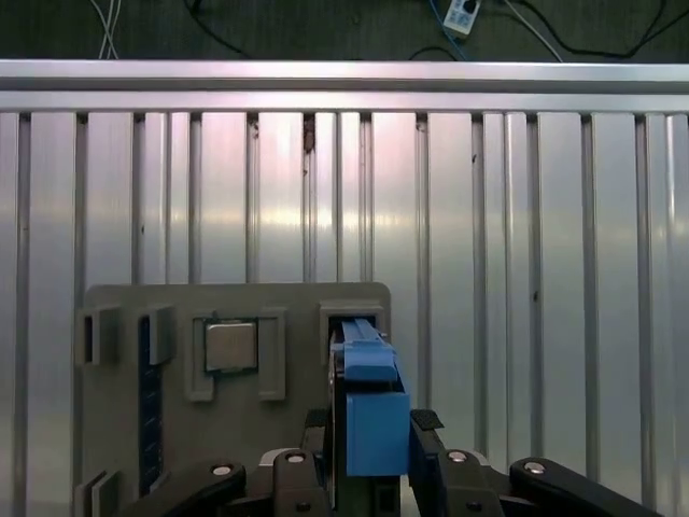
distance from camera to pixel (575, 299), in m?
approximately 0.302 m

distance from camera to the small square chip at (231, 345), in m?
approximately 0.279 m

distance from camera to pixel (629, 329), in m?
approximately 0.302 m

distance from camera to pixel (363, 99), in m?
approximately 0.303 m

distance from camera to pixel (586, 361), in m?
approximately 0.302 m

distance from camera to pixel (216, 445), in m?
approximately 0.286 m

